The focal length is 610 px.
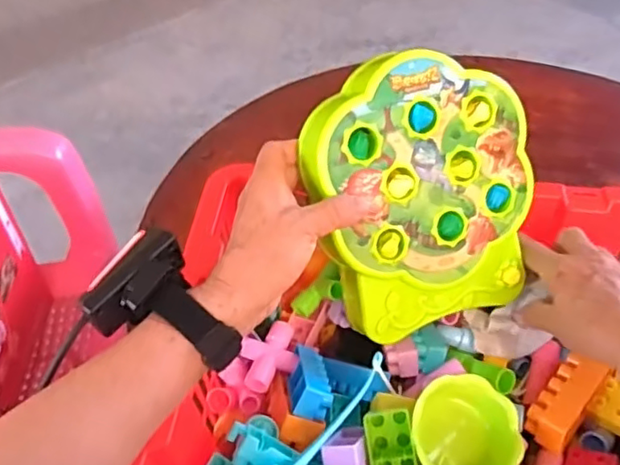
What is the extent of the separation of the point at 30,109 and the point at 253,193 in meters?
1.504

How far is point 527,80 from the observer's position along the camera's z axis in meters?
0.897

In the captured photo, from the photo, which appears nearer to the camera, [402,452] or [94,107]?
[402,452]

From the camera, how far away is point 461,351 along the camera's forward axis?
47.0 centimetres

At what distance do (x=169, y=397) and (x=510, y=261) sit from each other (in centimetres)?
26.7

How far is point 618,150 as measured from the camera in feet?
2.506

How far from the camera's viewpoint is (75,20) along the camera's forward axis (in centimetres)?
198.7

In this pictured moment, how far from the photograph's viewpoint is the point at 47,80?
68.32 inches

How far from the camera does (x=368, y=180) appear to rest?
414 mm

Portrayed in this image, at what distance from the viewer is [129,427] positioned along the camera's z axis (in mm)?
328

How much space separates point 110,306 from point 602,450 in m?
0.343

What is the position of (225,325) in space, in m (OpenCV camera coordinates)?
(-0.050, 0.055, 0.363)

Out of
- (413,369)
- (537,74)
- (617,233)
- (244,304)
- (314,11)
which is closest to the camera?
(244,304)

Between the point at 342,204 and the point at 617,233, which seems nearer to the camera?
the point at 342,204

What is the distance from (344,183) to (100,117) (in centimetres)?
144.8

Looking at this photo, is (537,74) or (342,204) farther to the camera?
(537,74)

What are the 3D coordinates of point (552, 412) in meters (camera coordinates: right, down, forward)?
(0.166, 0.123, 0.416)

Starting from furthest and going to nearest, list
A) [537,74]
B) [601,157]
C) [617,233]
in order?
1. [537,74]
2. [601,157]
3. [617,233]

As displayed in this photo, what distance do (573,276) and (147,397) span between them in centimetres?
29.1

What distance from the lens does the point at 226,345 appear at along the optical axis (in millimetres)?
367

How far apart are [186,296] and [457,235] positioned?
19.8 cm

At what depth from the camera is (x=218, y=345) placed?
1.190 ft

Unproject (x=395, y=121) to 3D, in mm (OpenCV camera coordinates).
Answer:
(58, -75, 411)
